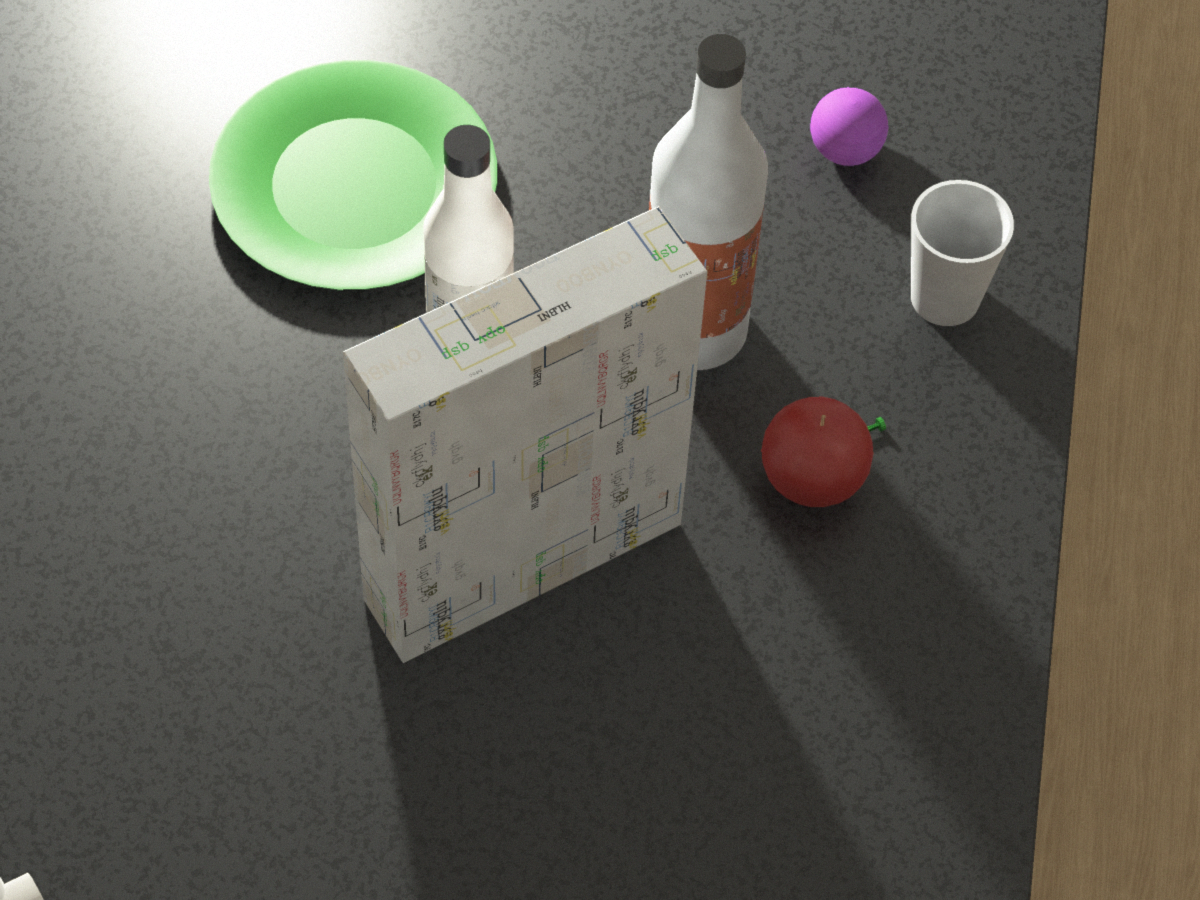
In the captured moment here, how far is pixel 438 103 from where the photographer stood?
212.8cm

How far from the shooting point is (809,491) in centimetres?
192.7

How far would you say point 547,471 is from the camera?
1796mm

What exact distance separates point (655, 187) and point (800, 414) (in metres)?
0.183

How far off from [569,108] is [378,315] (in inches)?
9.16

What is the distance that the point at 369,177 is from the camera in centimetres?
210.3

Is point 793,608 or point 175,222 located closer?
point 793,608

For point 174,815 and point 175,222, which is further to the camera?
point 175,222

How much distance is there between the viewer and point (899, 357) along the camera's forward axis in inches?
80.21

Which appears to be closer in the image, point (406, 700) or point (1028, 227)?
point (406, 700)

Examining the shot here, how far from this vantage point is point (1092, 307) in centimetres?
300.2

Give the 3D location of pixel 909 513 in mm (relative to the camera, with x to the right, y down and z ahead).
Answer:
(212, 43, 1969)

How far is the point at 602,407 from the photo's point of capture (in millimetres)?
1769

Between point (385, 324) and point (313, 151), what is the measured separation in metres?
0.161

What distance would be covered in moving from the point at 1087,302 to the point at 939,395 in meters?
1.027

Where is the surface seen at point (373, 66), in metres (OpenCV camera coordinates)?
(-0.168, -0.285, 2.141)

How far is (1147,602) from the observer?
2.818m

